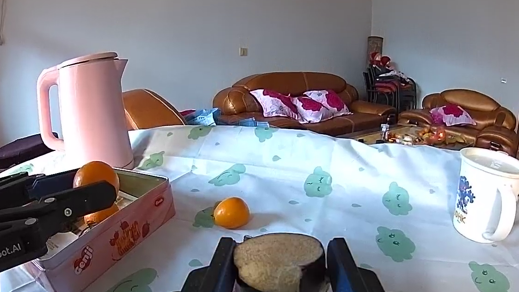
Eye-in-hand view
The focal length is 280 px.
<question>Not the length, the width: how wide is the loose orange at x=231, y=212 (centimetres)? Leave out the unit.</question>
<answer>4.4</answer>
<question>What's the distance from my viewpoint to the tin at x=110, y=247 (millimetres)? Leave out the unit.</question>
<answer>242</answer>
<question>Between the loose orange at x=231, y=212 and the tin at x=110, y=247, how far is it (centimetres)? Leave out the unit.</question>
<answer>14.0</answer>
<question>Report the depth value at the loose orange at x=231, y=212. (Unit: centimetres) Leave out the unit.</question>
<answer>31.3</answer>
